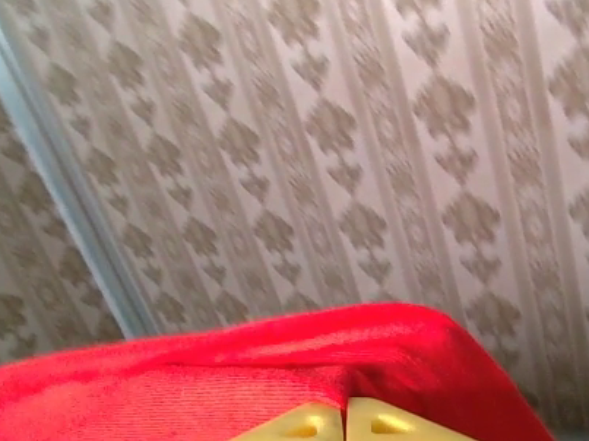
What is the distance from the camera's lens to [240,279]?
0.89 metres

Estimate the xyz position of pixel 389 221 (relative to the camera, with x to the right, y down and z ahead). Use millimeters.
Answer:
(117, 1, 697)

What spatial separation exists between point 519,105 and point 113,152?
23.75 inches

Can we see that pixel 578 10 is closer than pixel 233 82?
Yes

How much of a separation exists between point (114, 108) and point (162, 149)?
9.3 cm

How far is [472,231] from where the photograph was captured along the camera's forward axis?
646 millimetres

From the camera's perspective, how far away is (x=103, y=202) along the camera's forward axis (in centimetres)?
96.2

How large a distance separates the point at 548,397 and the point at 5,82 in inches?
35.05

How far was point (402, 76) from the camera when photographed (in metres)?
0.60

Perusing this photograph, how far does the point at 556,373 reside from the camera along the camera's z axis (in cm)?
68.1

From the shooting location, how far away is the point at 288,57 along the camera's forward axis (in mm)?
655

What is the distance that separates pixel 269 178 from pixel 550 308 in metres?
0.38

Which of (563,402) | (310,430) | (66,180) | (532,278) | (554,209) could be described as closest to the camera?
(310,430)

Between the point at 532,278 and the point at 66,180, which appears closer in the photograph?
the point at 532,278

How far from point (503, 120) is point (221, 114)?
0.36 meters

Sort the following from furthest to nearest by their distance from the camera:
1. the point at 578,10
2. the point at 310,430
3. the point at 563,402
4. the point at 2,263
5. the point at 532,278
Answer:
the point at 2,263 > the point at 563,402 > the point at 532,278 > the point at 578,10 > the point at 310,430

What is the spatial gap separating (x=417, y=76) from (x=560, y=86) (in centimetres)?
14.3

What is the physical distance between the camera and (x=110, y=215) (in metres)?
0.97

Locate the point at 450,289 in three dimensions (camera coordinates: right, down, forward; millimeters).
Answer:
(195, 86, 700)

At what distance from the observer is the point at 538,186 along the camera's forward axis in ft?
1.91

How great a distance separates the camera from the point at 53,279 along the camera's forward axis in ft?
3.10

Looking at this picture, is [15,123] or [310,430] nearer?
[310,430]

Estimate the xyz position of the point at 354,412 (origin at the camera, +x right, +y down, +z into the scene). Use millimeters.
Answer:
(9, 28, 85)
